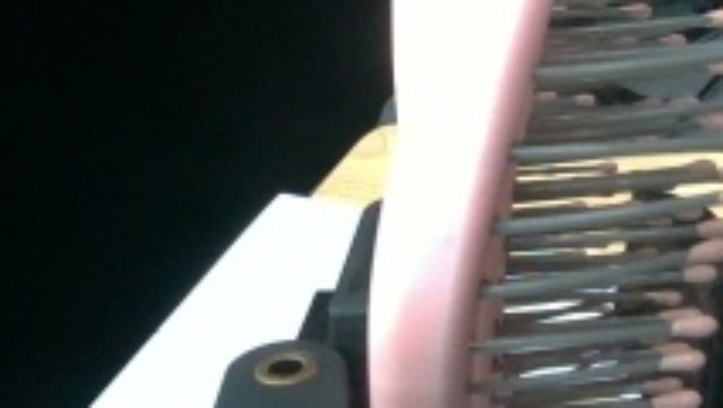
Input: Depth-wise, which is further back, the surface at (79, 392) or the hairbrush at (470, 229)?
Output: The surface at (79, 392).
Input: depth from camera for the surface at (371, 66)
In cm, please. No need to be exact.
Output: About 142cm.
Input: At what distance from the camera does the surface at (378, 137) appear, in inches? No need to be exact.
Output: About 22in.
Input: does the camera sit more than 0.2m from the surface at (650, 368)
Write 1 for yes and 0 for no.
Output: 0
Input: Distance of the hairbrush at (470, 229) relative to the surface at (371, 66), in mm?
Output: About 1380mm.
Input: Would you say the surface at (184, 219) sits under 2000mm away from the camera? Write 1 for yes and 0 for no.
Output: 1
